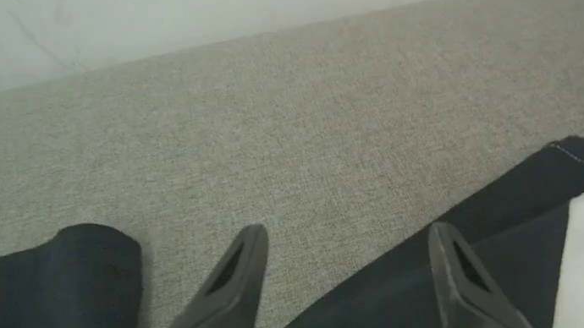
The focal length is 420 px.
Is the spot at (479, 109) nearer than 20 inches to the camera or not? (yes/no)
Yes
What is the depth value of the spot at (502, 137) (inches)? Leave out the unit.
8.6
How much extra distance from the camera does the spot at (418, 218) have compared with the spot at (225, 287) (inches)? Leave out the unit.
4.2
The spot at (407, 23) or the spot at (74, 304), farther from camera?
spot at (407, 23)
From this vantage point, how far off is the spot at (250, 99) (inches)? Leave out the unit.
11.0
